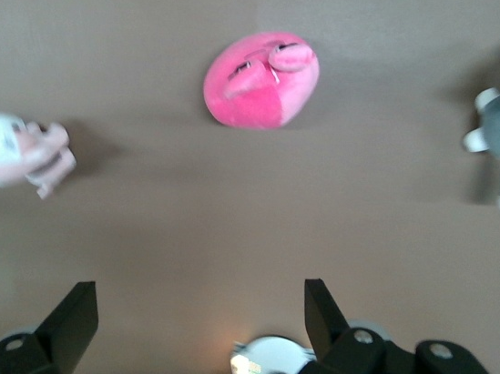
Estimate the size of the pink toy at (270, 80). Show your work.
True size ≈ 18.1 cm
Edge pixels: (205, 80), (317, 80)
Apparent size = 317 - 205 = 112 px
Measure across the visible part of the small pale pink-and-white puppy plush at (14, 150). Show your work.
True size ≈ 11.6 cm
Edge pixels: (9, 185), (20, 118)
Apparent size = √((20 - 9)² + (185 - 118)²) = 68 px
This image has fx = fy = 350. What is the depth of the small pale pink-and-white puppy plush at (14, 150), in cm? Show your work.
Depth = focal length × true size / apparent size = 350 × 11.6 / 68 = 59.7 cm
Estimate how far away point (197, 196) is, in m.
0.717
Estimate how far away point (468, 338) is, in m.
0.742
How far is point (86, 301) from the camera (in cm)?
13.8
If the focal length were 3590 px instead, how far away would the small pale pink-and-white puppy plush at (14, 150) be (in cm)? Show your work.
Depth = focal length × true size / apparent size = 3590 × 11.6 / 68 = 612.4 cm
